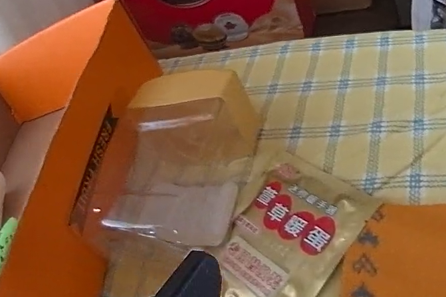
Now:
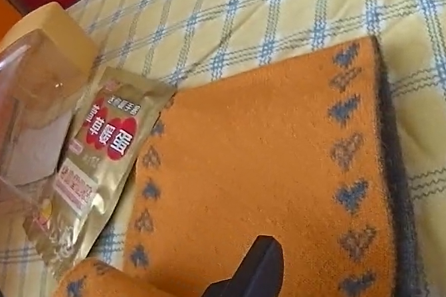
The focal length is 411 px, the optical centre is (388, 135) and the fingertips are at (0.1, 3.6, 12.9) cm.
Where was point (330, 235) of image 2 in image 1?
out of view
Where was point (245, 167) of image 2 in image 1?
out of view
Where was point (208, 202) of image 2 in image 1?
out of view
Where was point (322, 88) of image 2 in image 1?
out of view
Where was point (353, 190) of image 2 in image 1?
out of view
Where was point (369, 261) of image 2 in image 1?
out of view
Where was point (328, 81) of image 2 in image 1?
out of view
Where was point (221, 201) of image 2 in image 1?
out of view
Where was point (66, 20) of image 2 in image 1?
[238, 89]
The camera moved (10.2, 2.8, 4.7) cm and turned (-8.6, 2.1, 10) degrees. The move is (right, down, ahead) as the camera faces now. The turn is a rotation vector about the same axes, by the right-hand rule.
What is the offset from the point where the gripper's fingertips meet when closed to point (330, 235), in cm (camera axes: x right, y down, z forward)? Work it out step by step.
Same point in image 1: out of view, so can't triangulate
Estimated depth ≈ 13.9 cm
Right of the camera = (x − centre x) × depth / focal length = (330 − 388) × 13.9 / 411 = -2.0 cm
Down from the camera = (y − centre y) × depth / focal length = (235 − 135) × 13.9 / 411 = 3.4 cm
From the fingertips = (right, down, depth) − fingertips = (-2.0, 3.4, 13.9) − (0.1, 3.6, 12.9) = (-2.1, -0.2, 1.0) cm
Between the fingers? maybe
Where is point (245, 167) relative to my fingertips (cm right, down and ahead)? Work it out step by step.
Same point in image 1: out of view, so can't triangulate
Estimated depth ≈ 15.7 cm
Right of the camera ≈ -5.7 cm
Down from the camera ≈ 1.3 cm
From the fingertips = (right, down, depth) − fingertips = (-5.7, 1.3, 15.7) − (0.1, 3.6, 12.9) = (-5.8, -2.3, 2.8) cm
Between the fingers? no
